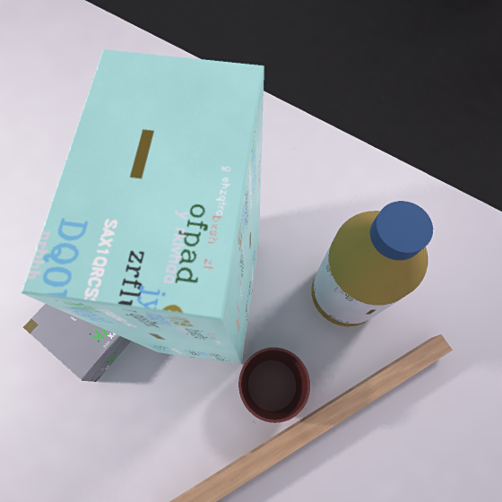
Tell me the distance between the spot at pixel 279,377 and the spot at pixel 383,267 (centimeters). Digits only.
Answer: 14
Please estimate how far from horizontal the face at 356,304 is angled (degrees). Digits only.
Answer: 90
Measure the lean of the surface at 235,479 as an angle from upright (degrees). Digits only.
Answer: 90
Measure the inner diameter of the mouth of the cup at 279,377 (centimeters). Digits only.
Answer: 5
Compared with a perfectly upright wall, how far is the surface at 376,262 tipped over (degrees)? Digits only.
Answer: 30
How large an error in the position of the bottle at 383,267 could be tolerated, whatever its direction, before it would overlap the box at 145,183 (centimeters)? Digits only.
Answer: 5
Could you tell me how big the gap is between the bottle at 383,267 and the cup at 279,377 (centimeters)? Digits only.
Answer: 5
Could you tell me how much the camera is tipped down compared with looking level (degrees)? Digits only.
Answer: 70
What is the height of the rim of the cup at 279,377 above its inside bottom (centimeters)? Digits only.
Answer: 4
